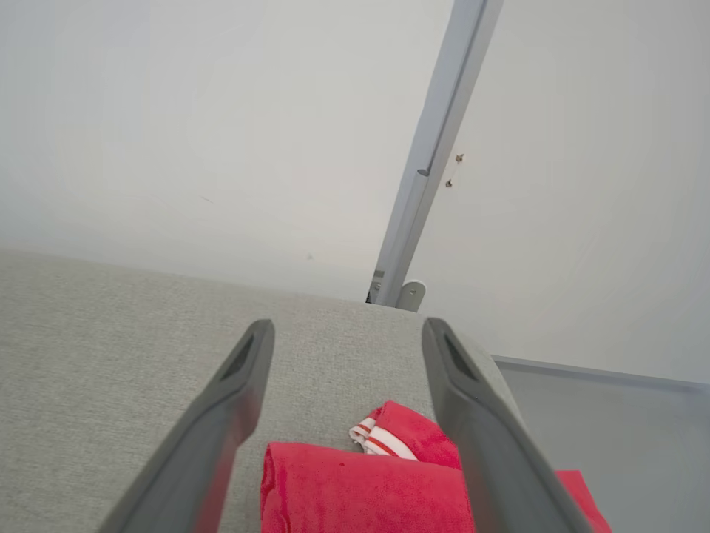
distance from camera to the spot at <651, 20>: 0.466 meters
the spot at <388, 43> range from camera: 0.409 meters
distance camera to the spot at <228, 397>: 0.077 meters
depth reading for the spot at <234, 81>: 0.412 meters
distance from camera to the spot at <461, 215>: 0.577 meters
